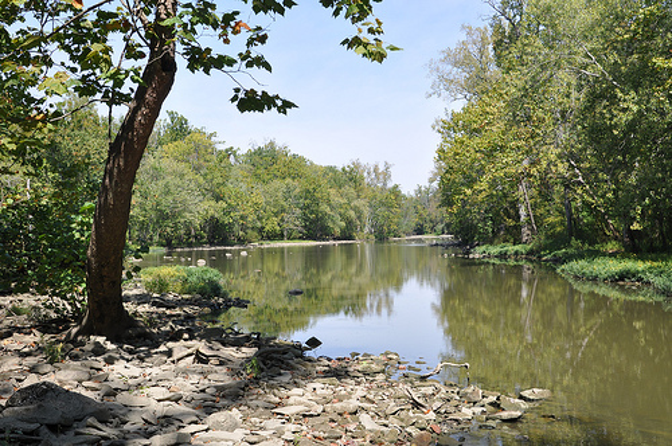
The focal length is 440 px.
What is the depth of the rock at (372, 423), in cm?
492.2
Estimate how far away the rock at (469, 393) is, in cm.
639.1
